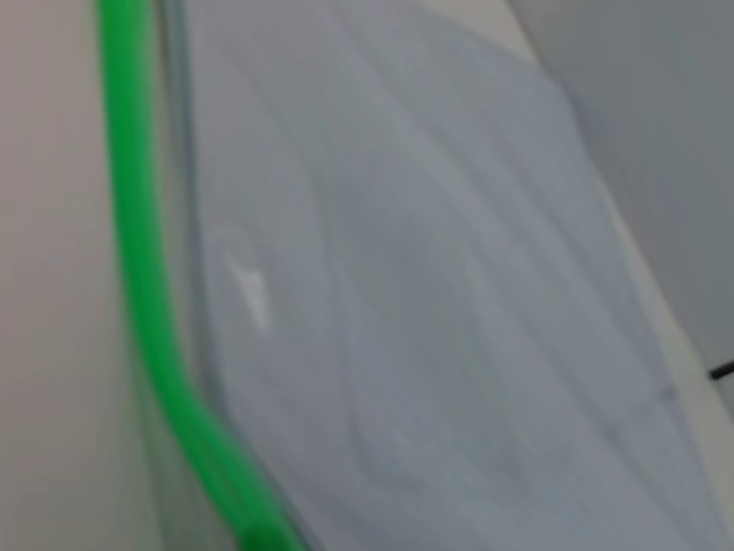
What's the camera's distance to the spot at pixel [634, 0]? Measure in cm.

42.2 cm

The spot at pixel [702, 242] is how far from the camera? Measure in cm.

41.3 cm

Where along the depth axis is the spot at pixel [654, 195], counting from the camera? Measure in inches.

16.7 in

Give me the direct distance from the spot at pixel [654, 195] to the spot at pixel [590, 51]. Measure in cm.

6.8 cm

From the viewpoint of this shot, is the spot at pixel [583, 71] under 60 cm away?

Yes

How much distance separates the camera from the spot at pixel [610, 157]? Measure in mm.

436 mm

